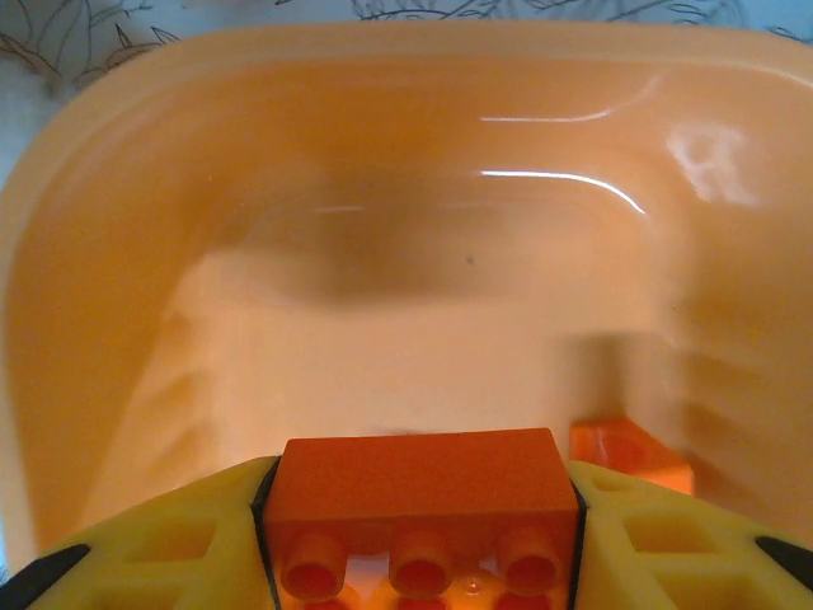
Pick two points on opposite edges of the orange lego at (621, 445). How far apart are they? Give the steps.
Real size ~ 3.3 cm
Endpoints: (571, 430), (690, 466)
Size in pixels = sqrt((690 - 571)**2 + (466 - 430)**2) = 124 px
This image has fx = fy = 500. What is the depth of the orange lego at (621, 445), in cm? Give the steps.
Depth = focal length * real size / size in pixels = 500 * 3.3 / 124 = 13.3 cm
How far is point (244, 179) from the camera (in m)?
0.122
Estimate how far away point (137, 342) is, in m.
0.110
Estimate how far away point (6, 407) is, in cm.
7.6
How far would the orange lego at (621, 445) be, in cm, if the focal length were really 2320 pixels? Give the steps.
Depth = focal length * real size / size in pixels = 2320 * 3.3 / 124 = 61.7 cm
